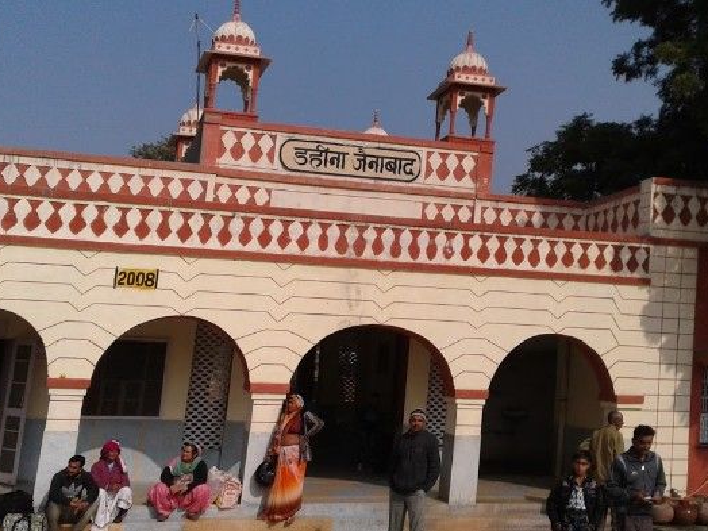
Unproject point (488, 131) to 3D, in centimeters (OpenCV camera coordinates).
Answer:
(215, -214, 1315)

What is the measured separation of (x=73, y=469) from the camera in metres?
8.08

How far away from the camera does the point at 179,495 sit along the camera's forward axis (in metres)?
8.80

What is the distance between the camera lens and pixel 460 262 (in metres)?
9.86

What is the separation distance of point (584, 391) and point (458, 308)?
288 cm

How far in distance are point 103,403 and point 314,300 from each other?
2.99 meters

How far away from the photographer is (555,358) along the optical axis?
12.7 meters

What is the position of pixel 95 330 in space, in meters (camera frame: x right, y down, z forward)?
(-2.77, 0.70, 8.95)

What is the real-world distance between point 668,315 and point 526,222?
2.98 m

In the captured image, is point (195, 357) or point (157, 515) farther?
point (195, 357)

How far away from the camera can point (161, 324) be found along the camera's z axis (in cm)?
1038

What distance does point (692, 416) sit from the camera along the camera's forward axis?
33.7 ft

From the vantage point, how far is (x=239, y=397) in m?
10.3

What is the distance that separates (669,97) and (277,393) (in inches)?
331

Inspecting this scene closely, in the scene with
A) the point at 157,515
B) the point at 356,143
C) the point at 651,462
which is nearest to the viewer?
the point at 651,462

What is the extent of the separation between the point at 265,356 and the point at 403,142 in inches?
181

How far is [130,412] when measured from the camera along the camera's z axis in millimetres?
10257

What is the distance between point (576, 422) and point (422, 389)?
2454 millimetres

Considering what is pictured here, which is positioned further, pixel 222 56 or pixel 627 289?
pixel 222 56

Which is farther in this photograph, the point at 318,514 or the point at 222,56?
the point at 222,56

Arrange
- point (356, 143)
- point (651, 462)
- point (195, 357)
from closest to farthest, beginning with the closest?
point (651, 462) → point (195, 357) → point (356, 143)

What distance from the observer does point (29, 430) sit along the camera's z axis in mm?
10007

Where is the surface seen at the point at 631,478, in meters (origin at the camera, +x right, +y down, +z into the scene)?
(2.11, 1.62, 6.20)
